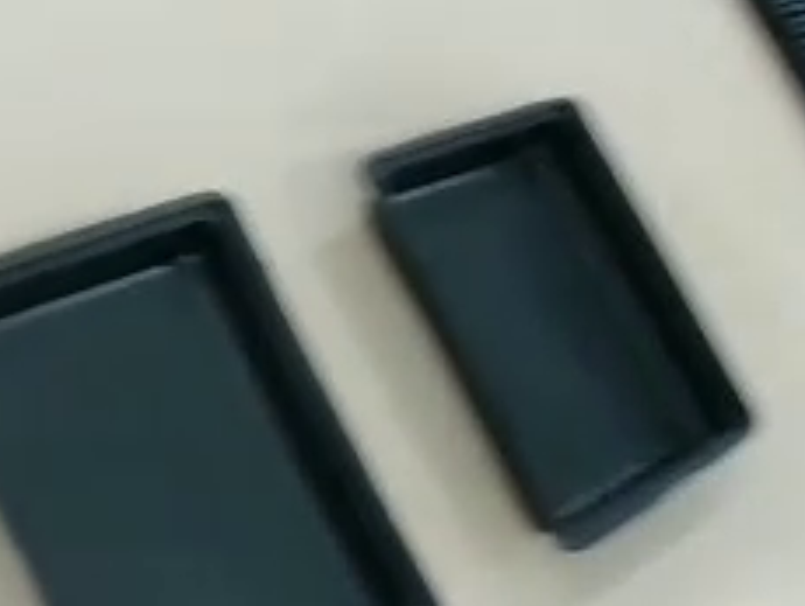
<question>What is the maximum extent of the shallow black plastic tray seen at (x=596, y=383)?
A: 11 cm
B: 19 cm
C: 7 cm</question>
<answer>B</answer>
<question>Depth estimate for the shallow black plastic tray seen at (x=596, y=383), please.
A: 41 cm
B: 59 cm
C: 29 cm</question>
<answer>B</answer>
